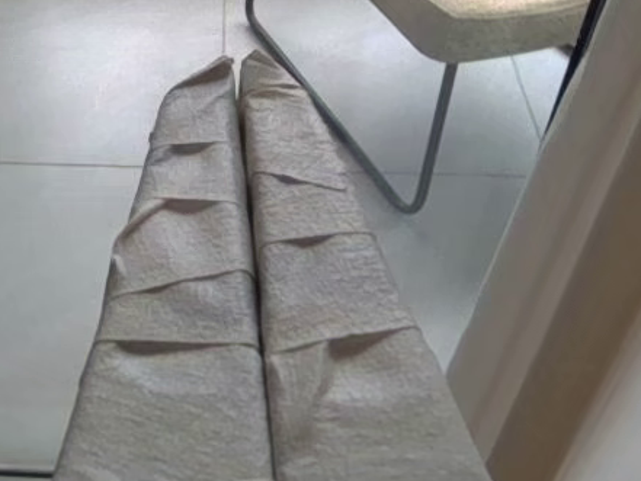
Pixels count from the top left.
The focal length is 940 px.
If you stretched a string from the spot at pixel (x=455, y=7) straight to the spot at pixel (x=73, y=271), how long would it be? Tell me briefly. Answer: About 2.3 feet, straight-line.
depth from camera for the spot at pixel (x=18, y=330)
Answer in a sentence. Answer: The camera is 4.6 feet from the spot at pixel (x=18, y=330).
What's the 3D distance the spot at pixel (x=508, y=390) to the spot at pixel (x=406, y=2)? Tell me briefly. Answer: approx 3.0 feet
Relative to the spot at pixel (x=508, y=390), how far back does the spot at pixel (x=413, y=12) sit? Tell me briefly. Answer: Close to 2.6 feet.
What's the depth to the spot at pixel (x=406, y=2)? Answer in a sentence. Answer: The camera is 4.6 feet from the spot at pixel (x=406, y=2).
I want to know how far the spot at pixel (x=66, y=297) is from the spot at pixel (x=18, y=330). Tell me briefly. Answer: About 0.3 feet, straight-line.
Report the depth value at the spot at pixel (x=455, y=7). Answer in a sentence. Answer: It's roughly 4.5 feet from the lens.
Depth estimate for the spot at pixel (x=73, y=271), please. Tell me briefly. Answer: Looks like 4.9 feet.
